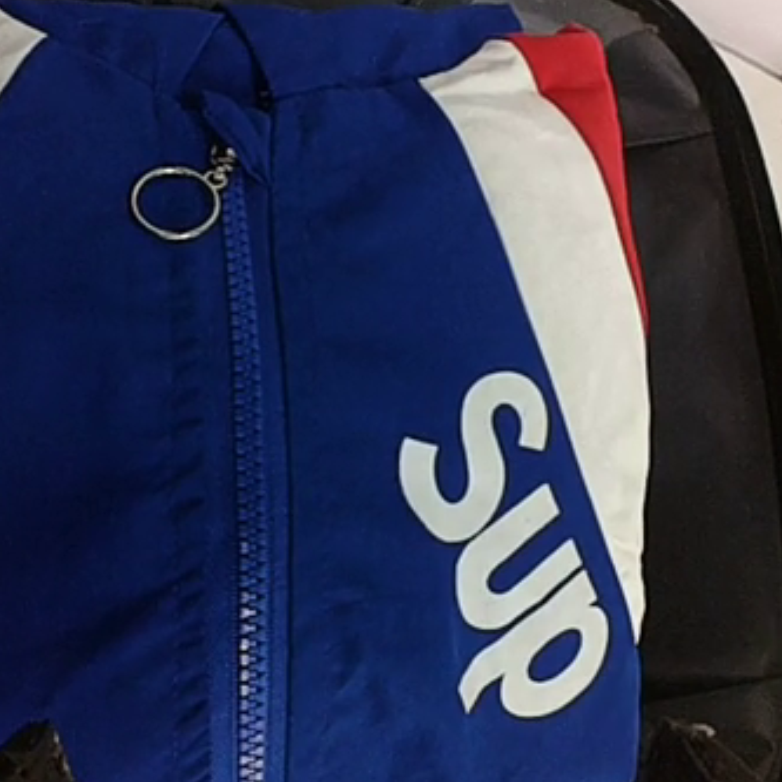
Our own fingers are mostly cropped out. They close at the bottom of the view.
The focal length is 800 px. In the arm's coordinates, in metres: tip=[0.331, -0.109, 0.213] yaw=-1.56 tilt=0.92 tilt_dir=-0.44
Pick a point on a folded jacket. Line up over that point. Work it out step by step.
Folded jacket: pixel (226, 473)
Going straight down, the gripper lands at: (191, 723)
Gap right in the picture: about 0.003 m
Gap up in the picture: about 0.053 m
Picture right, in the arm's axes = (cos(yaw), sin(yaw)) = (cos(-1.56), sin(-1.56)) = (0.011, -1.000)
Picture up, in the arm's axes = (-sin(yaw), cos(yaw)) = (1.000, 0.011)
Move = gap right * picture right + gap up * picture up = 0.003 * (0.011, -1.000) + 0.053 * (1.000, 0.011) = (0.053, -0.002) m
Target = tip + move = (0.331, -0.109) + (0.053, -0.002) = (0.384, -0.111) m
Distance to move = sqrt(0.053^2 + (-0.002)^2) = 0.053 m
Lined up to begin with (within 0.02 m)? 0.053 >= 0.02, so no
